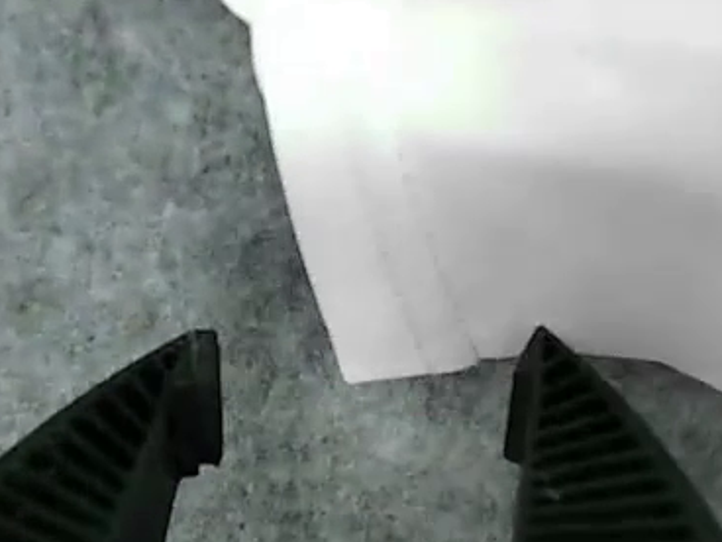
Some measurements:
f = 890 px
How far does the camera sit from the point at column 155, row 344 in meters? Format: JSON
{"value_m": 0.132}
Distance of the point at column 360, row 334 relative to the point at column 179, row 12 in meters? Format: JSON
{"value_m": 0.054}
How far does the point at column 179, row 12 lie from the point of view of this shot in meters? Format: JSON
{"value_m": 0.116}
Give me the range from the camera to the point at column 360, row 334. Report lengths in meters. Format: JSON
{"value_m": 0.136}
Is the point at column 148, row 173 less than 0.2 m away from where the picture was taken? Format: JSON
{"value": true}
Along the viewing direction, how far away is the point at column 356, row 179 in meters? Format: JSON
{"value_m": 0.126}
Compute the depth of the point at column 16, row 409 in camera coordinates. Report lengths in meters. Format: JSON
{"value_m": 0.133}
